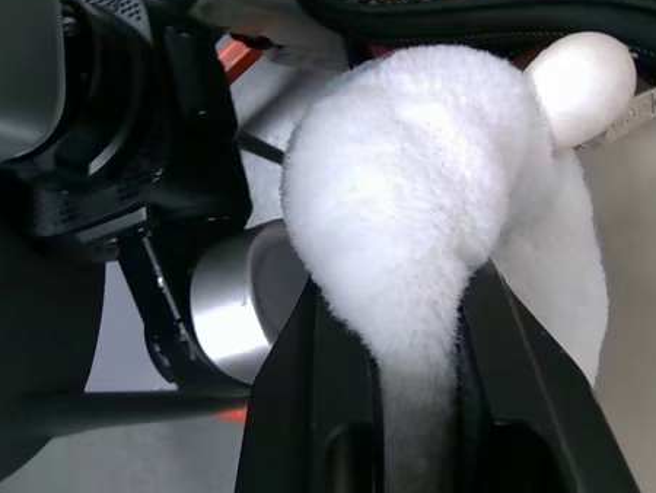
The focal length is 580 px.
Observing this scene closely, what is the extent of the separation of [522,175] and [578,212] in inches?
1.01

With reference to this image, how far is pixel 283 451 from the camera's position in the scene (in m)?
0.060

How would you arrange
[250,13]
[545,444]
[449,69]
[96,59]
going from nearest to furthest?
1. [545,444]
2. [449,69]
3. [96,59]
4. [250,13]

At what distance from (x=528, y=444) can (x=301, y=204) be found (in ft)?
0.125

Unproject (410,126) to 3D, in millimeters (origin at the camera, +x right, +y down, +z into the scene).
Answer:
(11, -16, 76)

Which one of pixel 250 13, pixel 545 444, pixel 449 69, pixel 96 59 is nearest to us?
pixel 545 444

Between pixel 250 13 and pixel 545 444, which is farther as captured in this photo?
pixel 250 13

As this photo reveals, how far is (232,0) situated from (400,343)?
0.322m

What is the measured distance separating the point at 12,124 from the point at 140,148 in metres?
0.079

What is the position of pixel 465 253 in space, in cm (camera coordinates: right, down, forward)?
(1.7, 0.1, 7.1)

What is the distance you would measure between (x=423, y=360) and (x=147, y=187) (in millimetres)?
179

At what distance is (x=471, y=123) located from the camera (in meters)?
0.078

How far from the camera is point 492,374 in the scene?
0.203ft

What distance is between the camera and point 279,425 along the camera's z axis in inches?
2.44

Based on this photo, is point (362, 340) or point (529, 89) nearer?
point (362, 340)

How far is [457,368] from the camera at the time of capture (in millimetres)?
67

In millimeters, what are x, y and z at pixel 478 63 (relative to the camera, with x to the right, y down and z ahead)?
(23, -28, 86)

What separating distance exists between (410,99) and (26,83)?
111 millimetres

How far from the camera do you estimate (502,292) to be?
71mm

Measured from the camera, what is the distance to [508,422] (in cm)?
5.9

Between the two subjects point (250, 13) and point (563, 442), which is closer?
point (563, 442)

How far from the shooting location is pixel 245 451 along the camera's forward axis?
61 mm

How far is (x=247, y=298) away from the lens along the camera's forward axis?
0.236 metres
